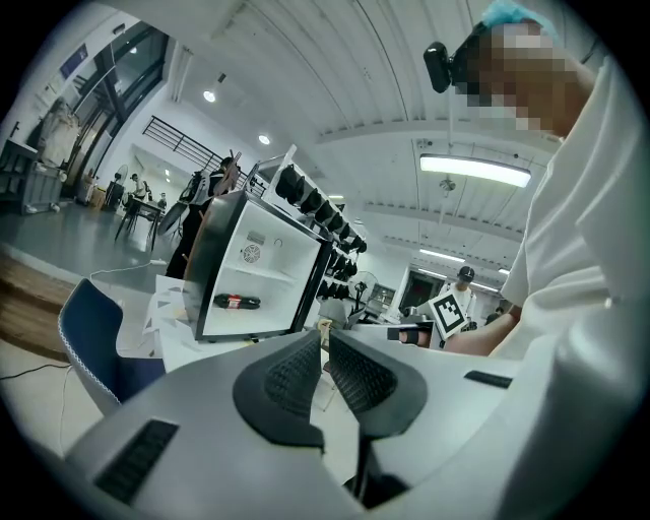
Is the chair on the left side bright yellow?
No, it's dark blue.

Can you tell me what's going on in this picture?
A wide-angle view past two dark gripper fingers shows a bright indoor workspace with a white-lined open box, a chair, several people and a person in a white top close by on the right.

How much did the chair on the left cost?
The photo can't tell me that.

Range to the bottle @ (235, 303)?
0.56 m.

